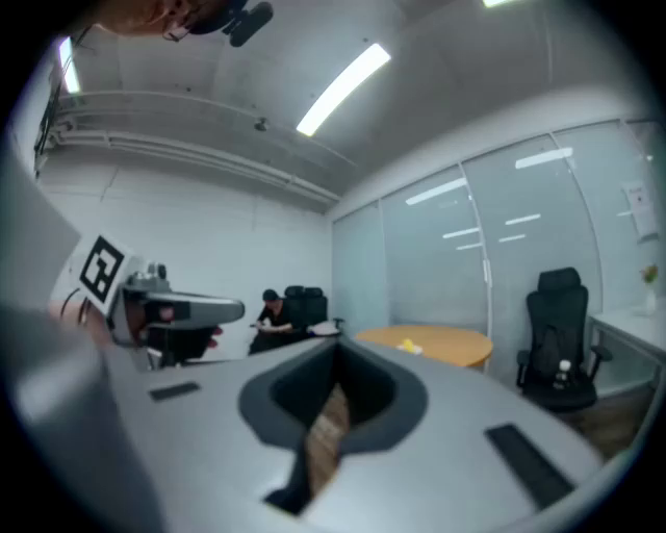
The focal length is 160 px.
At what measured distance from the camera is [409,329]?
1332mm

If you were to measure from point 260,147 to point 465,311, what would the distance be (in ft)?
12.464

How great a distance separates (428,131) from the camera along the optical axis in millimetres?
1502

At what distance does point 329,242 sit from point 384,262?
1.340 meters

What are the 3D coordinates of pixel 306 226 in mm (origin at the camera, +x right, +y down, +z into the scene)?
(-556, -667, 2869)

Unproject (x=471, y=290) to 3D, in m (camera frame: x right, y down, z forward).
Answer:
(1.226, 0.263, 1.143)

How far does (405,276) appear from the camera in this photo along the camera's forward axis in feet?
5.622

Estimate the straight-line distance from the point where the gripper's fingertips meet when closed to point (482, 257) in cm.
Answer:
164.2

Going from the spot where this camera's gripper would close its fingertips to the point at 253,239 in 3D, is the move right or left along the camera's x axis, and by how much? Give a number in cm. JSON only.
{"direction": "left", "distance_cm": 128.9}

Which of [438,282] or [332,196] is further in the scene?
[332,196]

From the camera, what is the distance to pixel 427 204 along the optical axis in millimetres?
1557

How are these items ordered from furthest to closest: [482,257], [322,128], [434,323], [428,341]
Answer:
[322,128]
[434,323]
[482,257]
[428,341]

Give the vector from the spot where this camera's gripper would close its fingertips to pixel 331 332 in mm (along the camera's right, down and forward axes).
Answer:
(-63, 1018, 2142)

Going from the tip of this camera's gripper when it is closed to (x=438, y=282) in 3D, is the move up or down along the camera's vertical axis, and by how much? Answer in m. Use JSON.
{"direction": "down", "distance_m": 0.156}

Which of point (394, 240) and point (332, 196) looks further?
point (332, 196)

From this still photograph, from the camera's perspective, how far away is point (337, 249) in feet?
9.068

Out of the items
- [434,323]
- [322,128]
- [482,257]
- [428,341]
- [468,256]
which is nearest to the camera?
[428,341]

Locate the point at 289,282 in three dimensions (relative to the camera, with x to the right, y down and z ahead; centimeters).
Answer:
(-75.6, 33.9, 248.9)

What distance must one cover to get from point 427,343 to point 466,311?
0.617 meters

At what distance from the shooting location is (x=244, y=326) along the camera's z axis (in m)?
1.969

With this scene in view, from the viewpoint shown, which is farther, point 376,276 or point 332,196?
point 332,196

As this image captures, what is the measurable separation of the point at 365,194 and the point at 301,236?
4.359 feet

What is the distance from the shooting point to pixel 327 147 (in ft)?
6.452

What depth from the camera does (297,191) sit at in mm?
2477

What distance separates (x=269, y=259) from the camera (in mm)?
2367

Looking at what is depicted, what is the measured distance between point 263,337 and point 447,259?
206.4 cm

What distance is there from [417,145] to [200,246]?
3267 millimetres
